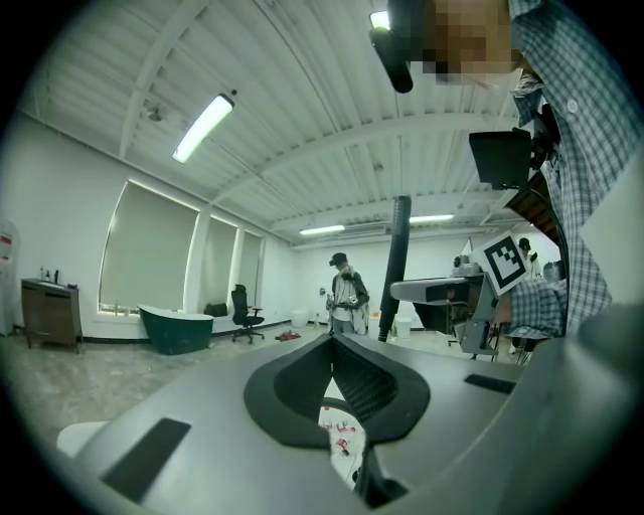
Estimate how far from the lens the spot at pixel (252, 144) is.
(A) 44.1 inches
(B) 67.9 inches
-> (B) 67.9 inches
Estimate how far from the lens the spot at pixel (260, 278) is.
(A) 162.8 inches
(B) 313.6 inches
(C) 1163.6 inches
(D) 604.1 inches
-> (A) 162.8 inches
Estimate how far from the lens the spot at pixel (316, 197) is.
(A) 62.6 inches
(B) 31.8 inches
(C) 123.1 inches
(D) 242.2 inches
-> (C) 123.1 inches
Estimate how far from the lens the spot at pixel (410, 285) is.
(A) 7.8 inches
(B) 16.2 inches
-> (A) 7.8 inches
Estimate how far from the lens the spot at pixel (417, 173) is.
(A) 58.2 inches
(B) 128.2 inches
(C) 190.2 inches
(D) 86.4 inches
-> (D) 86.4 inches
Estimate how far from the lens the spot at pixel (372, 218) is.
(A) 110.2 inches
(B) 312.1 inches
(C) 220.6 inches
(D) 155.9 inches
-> (D) 155.9 inches
